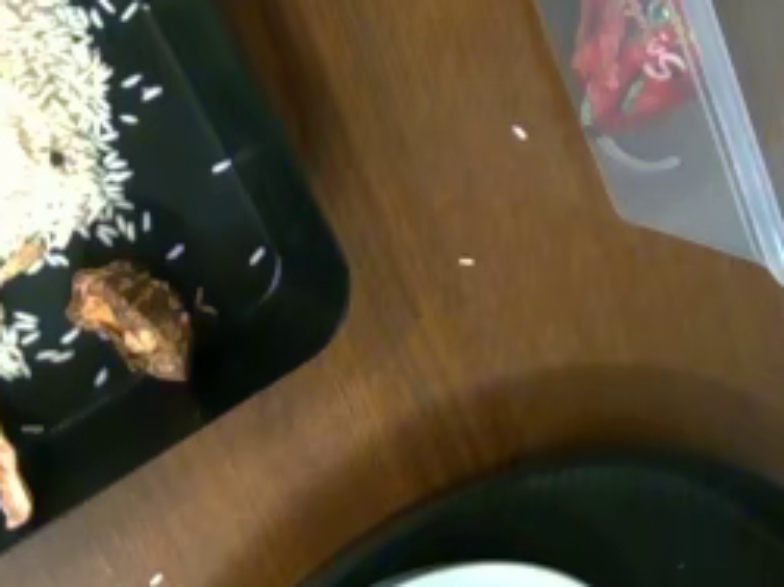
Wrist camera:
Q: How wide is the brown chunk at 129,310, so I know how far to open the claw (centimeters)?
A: 2.4 centimetres.
